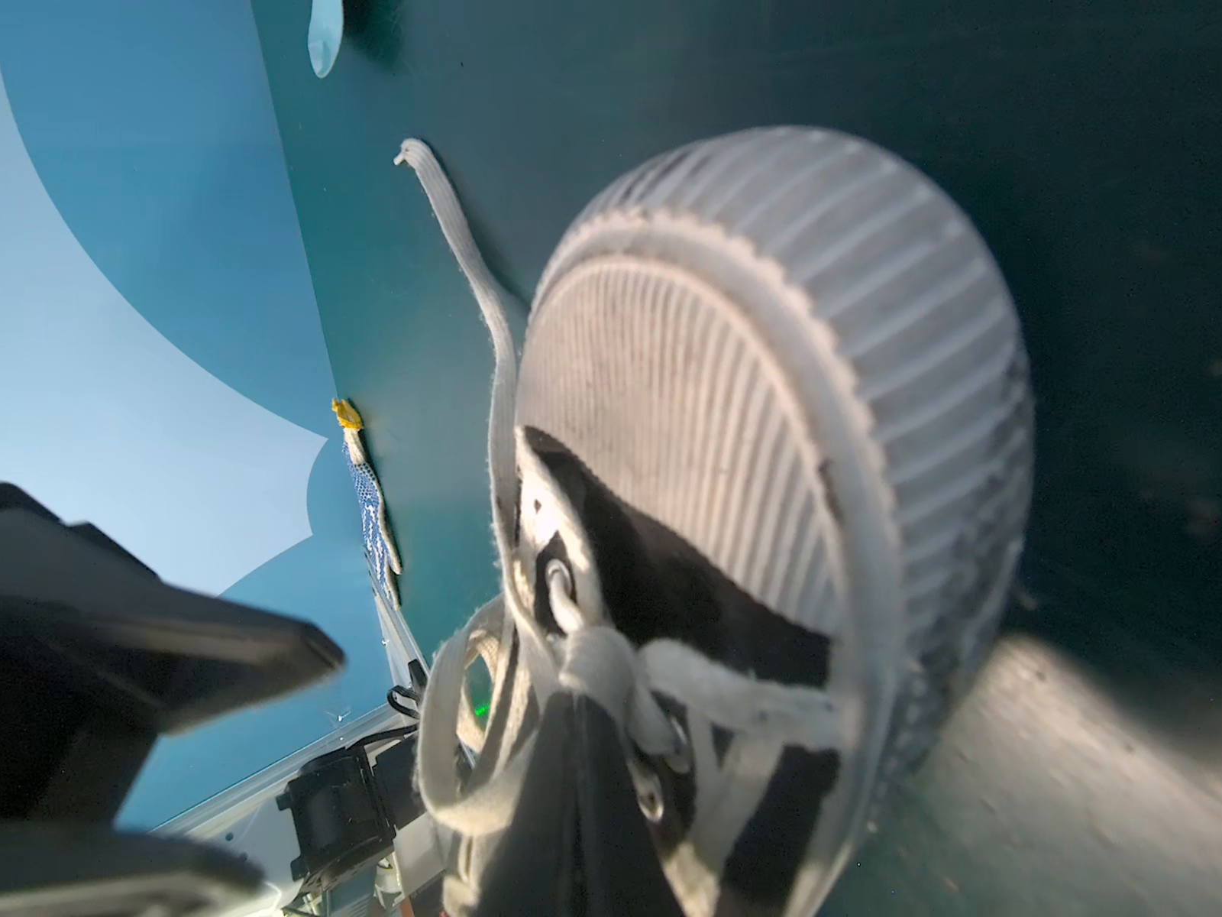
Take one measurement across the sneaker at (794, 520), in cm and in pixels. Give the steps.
Actual span ≈ 9.9 cm
Endpoints: (495, 530), (1026, 514)
Apparent span = √((1026 - 495)² + (530 - 514)²) = 531 px
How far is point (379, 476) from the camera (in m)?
0.494
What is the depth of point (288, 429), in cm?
63.7
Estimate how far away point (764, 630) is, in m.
0.065
